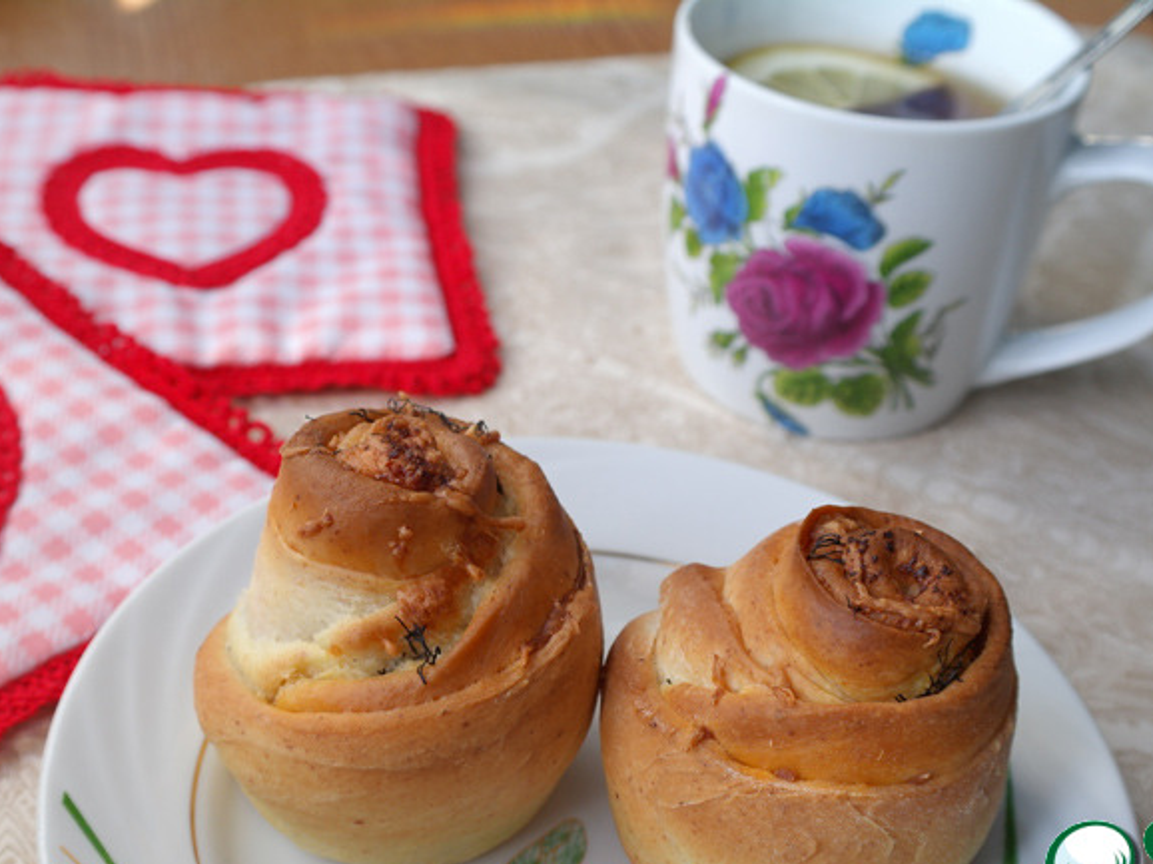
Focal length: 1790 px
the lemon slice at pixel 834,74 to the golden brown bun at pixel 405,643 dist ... 18.7 cm.
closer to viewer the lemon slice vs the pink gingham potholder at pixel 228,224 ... The lemon slice.
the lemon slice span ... 4.7 cm.
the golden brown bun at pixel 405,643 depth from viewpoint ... 29.1 cm.
